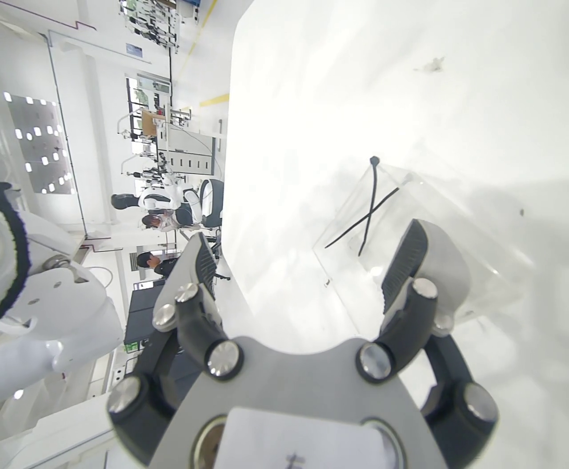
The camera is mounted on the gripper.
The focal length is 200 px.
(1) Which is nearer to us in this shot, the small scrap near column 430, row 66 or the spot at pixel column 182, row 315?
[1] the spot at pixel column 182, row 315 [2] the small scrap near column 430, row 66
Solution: 1
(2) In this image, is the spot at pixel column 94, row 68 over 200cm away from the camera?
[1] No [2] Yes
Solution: 2
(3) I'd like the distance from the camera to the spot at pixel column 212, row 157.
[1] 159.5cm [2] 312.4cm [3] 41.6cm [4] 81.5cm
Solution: 2
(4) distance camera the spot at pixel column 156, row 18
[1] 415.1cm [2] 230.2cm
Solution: 1
